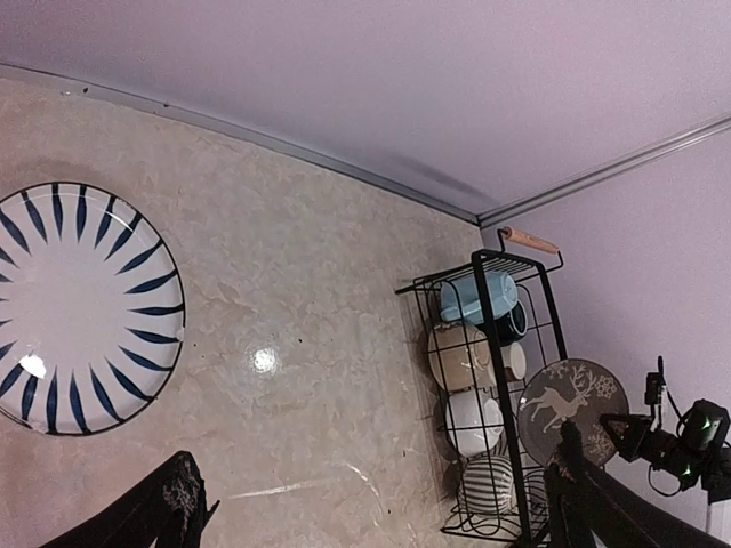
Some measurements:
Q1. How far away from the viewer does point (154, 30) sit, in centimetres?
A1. Close to 31.4 centimetres.

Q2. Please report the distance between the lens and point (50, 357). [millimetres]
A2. It's about 229 millimetres away.

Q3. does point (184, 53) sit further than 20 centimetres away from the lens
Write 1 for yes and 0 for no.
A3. 1

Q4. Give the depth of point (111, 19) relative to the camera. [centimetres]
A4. Its depth is about 28.2 centimetres.

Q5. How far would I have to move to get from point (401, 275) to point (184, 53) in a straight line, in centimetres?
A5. Close to 44.8 centimetres.

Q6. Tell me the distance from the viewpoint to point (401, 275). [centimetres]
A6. It's about 64.2 centimetres away.

